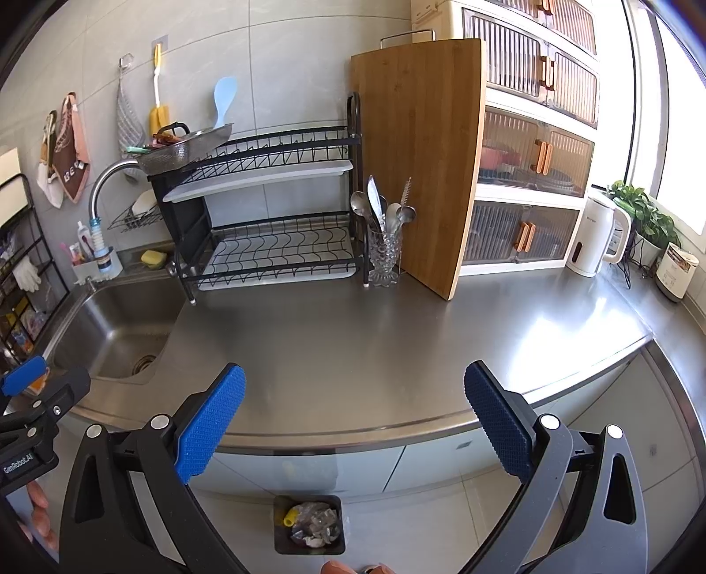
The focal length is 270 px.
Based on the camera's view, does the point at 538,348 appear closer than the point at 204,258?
Yes

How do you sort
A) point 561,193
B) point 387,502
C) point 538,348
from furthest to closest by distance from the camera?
point 387,502
point 561,193
point 538,348

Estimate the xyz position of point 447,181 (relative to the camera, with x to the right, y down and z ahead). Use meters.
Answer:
(0.161, -0.184, 0.415)

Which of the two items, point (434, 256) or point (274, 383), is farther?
point (434, 256)

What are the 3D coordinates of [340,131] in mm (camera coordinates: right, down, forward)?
(-29, -392, 589)

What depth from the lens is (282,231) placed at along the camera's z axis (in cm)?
70.5

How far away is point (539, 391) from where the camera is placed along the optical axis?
0.34m

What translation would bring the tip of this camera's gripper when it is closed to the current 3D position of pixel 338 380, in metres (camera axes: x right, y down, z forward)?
(-0.023, 0.101, 0.265)

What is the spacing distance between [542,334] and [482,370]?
483mm

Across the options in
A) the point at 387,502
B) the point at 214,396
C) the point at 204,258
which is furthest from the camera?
the point at 387,502

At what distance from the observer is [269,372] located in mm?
404

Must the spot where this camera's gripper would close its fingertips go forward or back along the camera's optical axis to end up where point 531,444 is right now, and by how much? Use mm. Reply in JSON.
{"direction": "back", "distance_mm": 74}

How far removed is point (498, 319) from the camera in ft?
1.58

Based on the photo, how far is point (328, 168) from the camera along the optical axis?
416mm

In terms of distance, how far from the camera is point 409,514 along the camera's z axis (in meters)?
0.75

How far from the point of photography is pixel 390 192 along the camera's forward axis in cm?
54.7

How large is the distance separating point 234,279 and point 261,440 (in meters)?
0.35

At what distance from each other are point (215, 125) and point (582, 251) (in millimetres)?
1051

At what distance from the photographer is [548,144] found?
39.3cm

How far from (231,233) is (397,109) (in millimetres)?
536

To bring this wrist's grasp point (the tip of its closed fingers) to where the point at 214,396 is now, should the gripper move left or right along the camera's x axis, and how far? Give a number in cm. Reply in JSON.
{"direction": "left", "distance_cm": 5.0}

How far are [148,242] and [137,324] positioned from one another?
29.7 centimetres

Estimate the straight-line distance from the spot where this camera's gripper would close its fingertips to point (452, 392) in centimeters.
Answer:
30.5

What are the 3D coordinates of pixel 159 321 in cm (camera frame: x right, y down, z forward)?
(-65.3, 10.6, 74.7)

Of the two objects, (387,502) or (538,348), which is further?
(387,502)

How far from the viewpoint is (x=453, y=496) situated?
2.570 ft

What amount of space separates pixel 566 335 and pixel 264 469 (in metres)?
0.68
